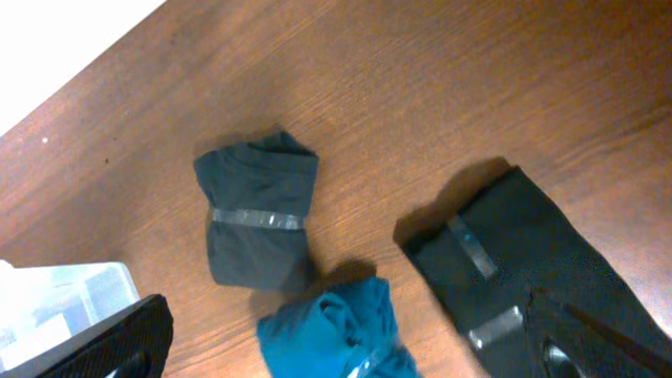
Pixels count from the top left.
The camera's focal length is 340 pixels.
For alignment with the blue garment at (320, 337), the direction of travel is left.
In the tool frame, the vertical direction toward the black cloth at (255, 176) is down.
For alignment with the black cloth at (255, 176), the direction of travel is left.
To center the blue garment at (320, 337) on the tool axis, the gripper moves 1.1 cm to the left and 16.2 cm down.
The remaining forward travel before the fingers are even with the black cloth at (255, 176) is 25.0 cm.
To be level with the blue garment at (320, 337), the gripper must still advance 13.6 cm.
